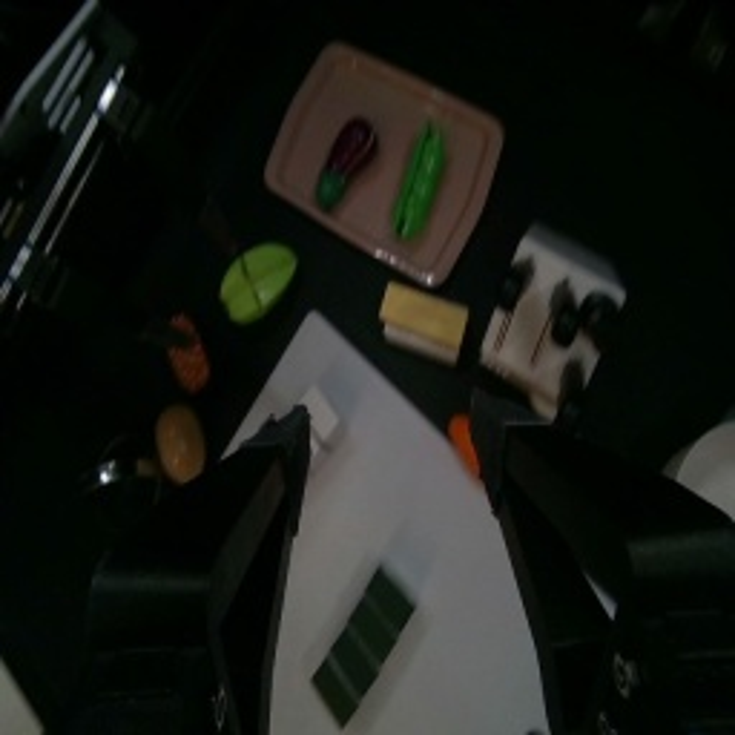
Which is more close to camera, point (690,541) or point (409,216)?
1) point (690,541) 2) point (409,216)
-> 1
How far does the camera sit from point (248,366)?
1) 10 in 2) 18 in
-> 2
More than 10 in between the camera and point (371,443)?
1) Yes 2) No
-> 1
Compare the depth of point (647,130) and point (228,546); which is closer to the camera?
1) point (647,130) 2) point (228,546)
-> 2
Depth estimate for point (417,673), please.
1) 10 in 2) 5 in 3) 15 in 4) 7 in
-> 3
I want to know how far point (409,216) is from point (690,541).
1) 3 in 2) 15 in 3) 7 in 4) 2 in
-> 2
